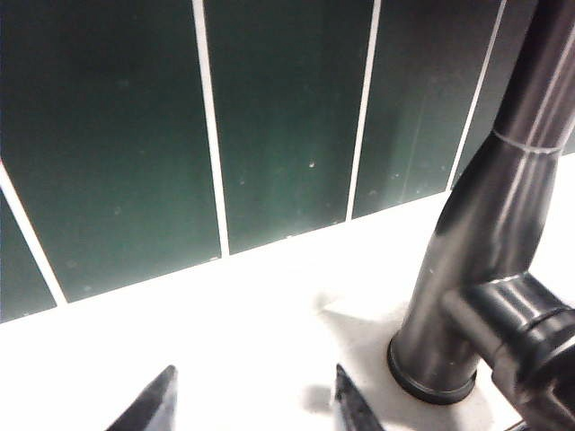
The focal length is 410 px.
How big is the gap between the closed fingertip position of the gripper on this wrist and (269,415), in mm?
131

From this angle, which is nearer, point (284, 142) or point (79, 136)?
point (79, 136)

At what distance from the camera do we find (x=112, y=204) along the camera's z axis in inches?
6.83

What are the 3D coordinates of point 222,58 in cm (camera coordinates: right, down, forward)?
(-2.9, -6.2, 16.0)

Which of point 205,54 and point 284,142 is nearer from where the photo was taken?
point 205,54

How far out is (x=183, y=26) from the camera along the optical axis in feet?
0.485

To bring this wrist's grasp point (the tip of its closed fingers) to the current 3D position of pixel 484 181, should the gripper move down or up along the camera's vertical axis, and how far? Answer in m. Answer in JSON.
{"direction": "up", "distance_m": 0.051}

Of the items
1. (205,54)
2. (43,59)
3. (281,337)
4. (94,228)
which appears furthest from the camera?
(281,337)

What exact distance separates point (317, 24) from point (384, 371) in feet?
0.595

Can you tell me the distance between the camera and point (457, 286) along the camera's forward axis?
0.571 ft

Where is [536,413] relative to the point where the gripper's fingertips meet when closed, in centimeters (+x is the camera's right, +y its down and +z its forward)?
(9.3, 3.1, 4.7)

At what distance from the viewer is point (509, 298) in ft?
0.528

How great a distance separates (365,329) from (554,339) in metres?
0.121

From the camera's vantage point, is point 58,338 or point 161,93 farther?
point 58,338

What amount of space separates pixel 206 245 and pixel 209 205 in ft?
0.081

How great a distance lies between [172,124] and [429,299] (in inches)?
5.37

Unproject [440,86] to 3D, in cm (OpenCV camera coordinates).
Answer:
(7.9, -7.0, 22.1)

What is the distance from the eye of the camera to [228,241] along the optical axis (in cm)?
21.4

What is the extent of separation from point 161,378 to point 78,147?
10.5 centimetres

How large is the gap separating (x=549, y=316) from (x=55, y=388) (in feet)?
0.730

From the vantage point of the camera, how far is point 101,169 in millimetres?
163

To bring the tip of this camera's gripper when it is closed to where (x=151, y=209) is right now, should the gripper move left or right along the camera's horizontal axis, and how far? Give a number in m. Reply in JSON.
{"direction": "left", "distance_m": 0.055}

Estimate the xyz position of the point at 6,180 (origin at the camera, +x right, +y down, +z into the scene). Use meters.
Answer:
(-0.105, -0.013, 0.149)

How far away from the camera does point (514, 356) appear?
0.150 m

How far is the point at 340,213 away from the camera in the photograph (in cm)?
24.2

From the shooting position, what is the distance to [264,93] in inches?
6.94

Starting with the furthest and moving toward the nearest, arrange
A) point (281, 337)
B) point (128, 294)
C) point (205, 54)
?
point (281, 337) > point (128, 294) > point (205, 54)
